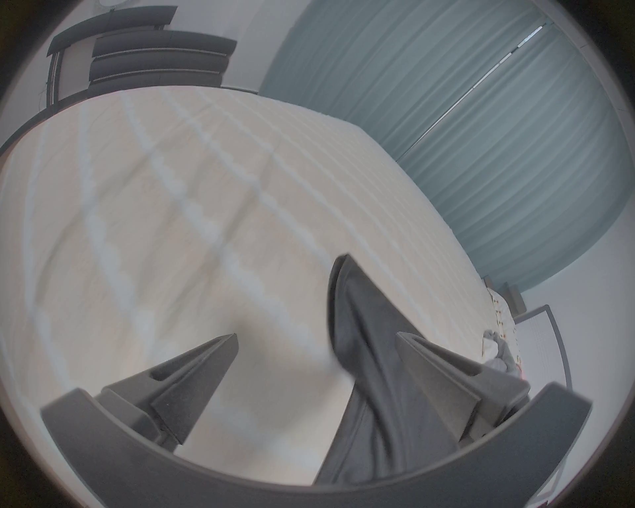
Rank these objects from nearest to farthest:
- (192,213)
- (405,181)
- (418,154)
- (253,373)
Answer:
(253,373) → (192,213) → (405,181) → (418,154)

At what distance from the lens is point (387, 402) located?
0.12 meters

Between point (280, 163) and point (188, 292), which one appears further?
point (280, 163)

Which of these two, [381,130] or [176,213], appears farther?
[381,130]

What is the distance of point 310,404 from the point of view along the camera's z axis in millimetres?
100

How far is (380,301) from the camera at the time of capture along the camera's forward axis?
184 mm

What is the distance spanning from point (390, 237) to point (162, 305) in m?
0.32

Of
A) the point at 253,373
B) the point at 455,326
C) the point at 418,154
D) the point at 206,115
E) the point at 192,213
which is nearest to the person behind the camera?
the point at 253,373

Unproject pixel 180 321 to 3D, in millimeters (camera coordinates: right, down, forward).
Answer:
(-85, 42, 85)

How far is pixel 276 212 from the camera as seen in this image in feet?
0.57

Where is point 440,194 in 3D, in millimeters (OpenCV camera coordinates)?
(961, -458, 1115)

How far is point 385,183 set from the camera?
47.5 centimetres

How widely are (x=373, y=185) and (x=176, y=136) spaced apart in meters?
0.40

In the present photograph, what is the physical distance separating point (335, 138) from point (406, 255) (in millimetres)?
407

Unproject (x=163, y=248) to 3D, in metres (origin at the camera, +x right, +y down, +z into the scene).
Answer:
(-0.109, -0.004, 0.098)

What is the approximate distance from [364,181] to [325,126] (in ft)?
0.95

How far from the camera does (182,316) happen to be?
0.09 m

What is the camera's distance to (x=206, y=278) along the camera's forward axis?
0.11 meters

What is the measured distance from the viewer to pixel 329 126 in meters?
0.53

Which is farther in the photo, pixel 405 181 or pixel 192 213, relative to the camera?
pixel 405 181

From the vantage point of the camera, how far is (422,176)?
112.4cm

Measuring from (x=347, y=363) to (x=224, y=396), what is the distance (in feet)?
0.31

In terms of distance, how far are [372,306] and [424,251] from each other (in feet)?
0.98
